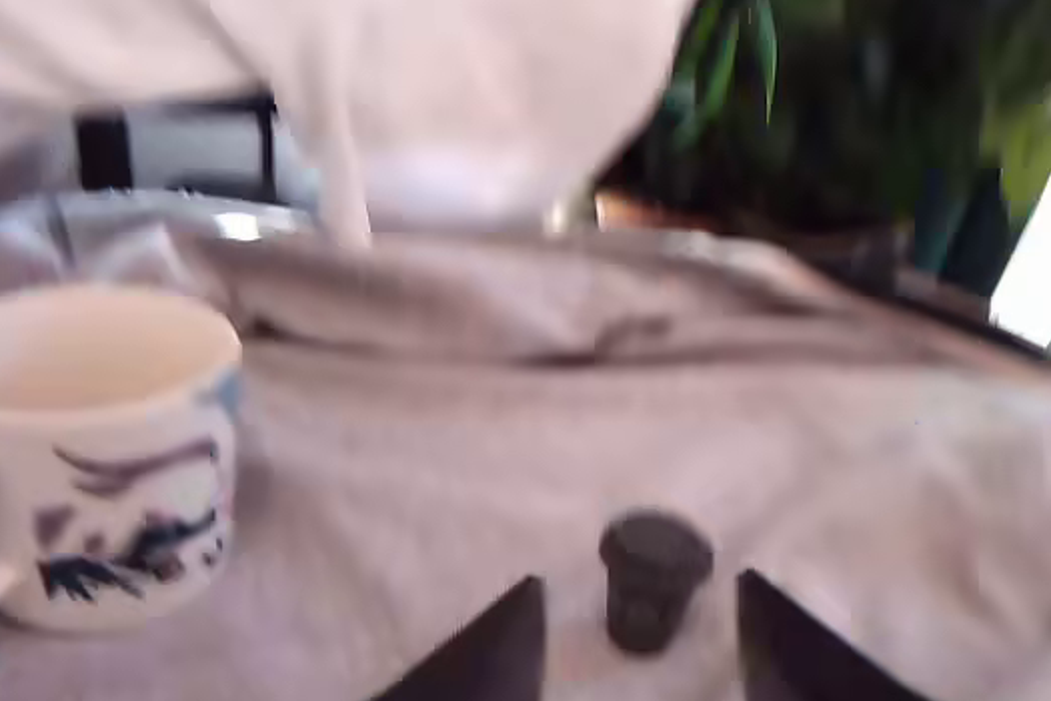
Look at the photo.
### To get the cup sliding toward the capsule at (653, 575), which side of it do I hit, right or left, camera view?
left

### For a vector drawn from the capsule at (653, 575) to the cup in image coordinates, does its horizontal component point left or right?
left

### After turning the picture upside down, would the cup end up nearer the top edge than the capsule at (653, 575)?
no

